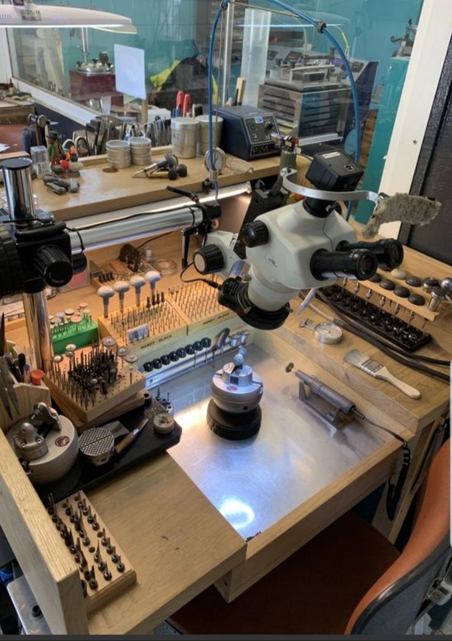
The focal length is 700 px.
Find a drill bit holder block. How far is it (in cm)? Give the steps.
Position in the image: (91, 551)
Edge pixels: (67, 498), (114, 598)
Span in the image = √((114 - 67)² + (598 - 498)²) = 110 px
Physical span ≈ 15.1 cm
Depth = focal length · physical span / span in the image = 700 · 15.1 / 110 = 96.1 cm
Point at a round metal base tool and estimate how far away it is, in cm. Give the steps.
Position in the image: (236, 400)
Edge pixels: (231, 439), (241, 347)
Span in the image = √((241 - 231)² + (439 - 347)²) = 93 px
Physical span ≈ 16.3 cm
Depth = focal length · physical span / span in the image = 700 · 16.3 / 93 = 122.7 cm
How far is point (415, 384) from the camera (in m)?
1.27
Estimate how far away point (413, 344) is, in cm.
134.0
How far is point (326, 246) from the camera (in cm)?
92.1
